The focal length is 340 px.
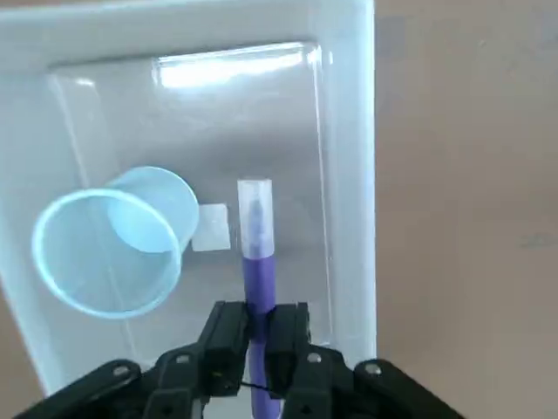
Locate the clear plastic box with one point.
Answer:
[349, 131]

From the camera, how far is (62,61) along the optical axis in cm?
26.1

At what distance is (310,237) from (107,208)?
0.19 m

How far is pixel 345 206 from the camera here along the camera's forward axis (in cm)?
31.8

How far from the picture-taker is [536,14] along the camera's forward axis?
0.915ft

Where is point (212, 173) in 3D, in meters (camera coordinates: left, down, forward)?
(0.061, -0.035, 0.298)

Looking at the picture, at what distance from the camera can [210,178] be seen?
0.30 m

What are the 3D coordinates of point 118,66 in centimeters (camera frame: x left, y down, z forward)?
(13.0, -11.6, 26.6)

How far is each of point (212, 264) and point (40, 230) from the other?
15.2 centimetres

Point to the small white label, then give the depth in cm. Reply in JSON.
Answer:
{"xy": [212, 229], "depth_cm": 31.3}

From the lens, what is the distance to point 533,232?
0.34 metres

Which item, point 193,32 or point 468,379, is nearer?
point 193,32

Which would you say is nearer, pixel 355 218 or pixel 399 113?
pixel 399 113

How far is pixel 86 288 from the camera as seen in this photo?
0.24m

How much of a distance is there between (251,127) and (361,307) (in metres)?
0.18

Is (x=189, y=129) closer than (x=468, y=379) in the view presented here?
Yes

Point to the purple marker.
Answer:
(256, 254)

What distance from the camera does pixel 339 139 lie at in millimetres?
298

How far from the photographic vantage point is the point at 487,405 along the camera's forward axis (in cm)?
41.5

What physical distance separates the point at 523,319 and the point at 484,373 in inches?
3.13
